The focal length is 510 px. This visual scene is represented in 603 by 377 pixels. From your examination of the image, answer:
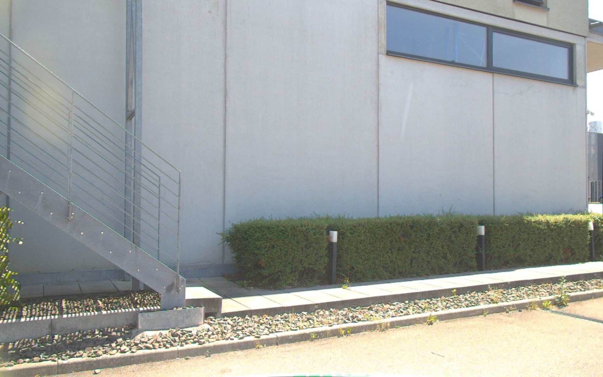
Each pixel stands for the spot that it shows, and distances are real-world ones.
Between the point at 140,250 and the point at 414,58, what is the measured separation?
20.1 ft

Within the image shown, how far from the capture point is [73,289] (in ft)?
20.8

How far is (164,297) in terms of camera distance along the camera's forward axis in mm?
5345

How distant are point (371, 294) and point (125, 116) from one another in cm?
408

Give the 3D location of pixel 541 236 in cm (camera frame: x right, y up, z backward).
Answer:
(430, -89, -926)

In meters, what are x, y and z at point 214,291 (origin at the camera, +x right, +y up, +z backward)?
(-1.06, -1.16, -5.84)

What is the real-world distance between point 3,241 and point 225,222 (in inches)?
137

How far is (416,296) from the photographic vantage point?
662 centimetres

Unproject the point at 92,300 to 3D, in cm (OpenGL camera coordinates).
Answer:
(-231, -118, -547)

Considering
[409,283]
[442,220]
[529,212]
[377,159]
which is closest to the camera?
[409,283]

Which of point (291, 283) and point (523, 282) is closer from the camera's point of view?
point (291, 283)

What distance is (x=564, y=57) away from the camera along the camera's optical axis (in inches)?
477

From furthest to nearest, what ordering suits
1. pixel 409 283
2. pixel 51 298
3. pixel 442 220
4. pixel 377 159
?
pixel 377 159 → pixel 442 220 → pixel 409 283 → pixel 51 298

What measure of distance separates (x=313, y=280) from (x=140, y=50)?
3.75 metres

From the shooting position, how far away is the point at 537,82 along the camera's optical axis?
1111 centimetres

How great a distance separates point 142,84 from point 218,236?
238 centimetres

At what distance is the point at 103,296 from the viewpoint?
5803 millimetres

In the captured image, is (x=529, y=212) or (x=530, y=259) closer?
(x=530, y=259)

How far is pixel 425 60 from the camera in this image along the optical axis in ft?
31.7

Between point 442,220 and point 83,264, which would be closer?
point 83,264

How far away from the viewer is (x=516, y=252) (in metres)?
8.95

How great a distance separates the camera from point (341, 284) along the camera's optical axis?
7073mm

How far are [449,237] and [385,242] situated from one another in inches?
49.8
